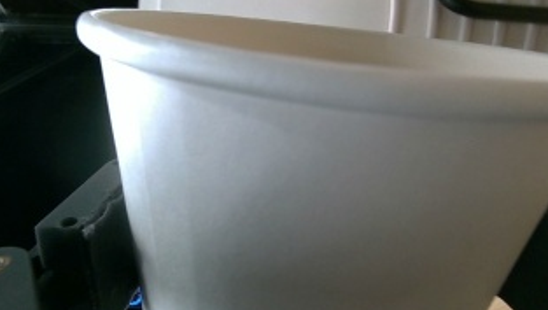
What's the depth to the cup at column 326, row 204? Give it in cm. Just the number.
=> 4.9
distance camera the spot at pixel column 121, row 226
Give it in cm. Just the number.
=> 7.4
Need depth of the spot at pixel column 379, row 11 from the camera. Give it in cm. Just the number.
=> 14.7
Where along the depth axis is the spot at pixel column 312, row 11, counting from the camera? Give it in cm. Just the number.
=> 15.3
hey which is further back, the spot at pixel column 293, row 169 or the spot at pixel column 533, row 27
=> spot at pixel column 533, row 27
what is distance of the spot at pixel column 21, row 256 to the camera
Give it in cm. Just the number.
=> 6.3
